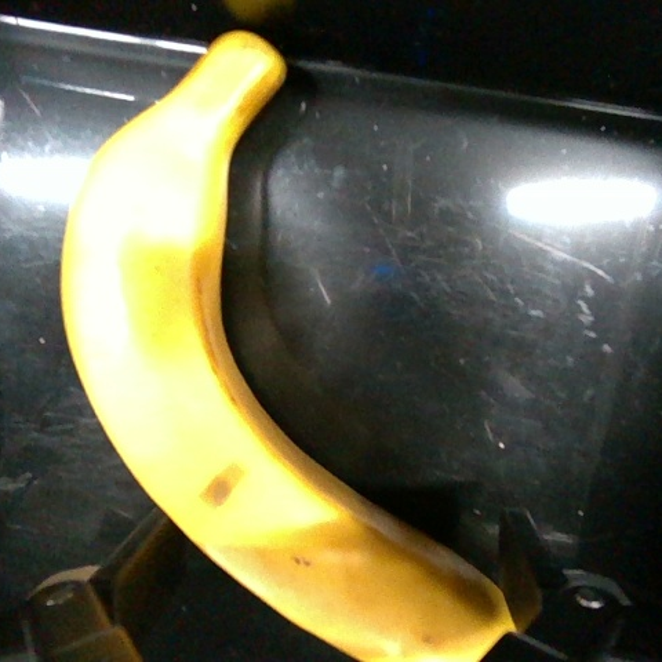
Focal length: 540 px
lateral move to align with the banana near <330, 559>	left: 0.1 cm
